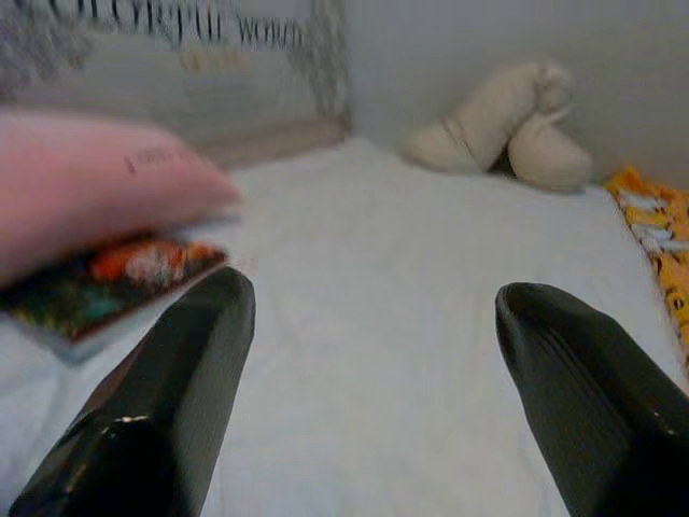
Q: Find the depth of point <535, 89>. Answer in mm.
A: Roughly 1034 mm.
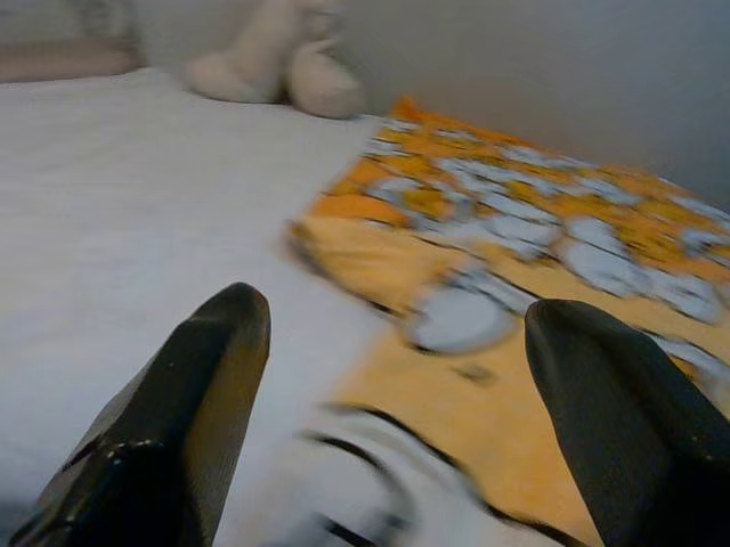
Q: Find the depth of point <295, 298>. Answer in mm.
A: Roughly 442 mm.
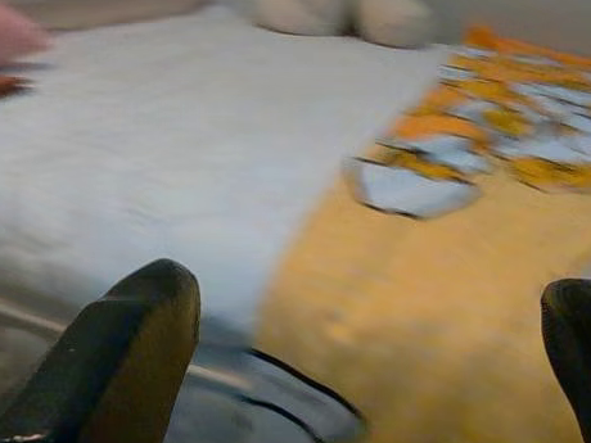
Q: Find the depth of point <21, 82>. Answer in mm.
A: Roughly 817 mm.
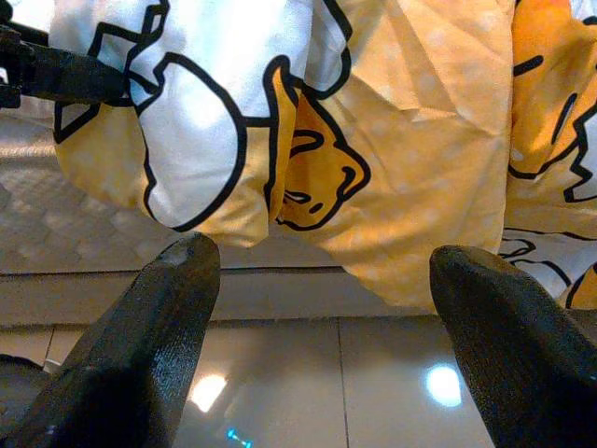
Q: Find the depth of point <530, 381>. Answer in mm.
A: Roughly 64 mm.
